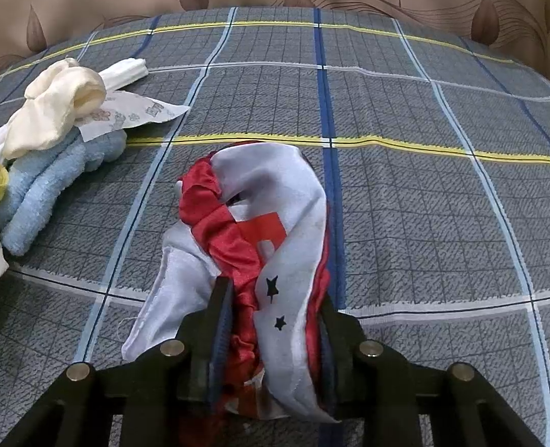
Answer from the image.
Input: Which is the more faraway one, point [446, 251] or the plaid cover at [448, 195]?
Output: the plaid cover at [448, 195]
Input: What depth does the camera see point [327, 118] at in millimetres?
Output: about 206mm
Input: Tell me the distance from the camera to point [184, 338]. I need it in millimetres.
Output: about 85mm
Input: Tell me the distance from the camera to point [198, 347]. I need it in millimetres.
Output: about 79mm
Input: Estimate the true distance between the plaid cover at [448, 195] and point [198, 347]. I need it in millimetres.
Output: about 154mm
Input: For this image, is point [285, 242] less than 50mm away from the camera?
Output: no
Input: closer to camera: point [338, 72] or point [432, 381]?
Output: point [432, 381]
Input: In the actual world, point [338, 72] is how far from point [432, 381] in millimetres?
Output: about 250mm
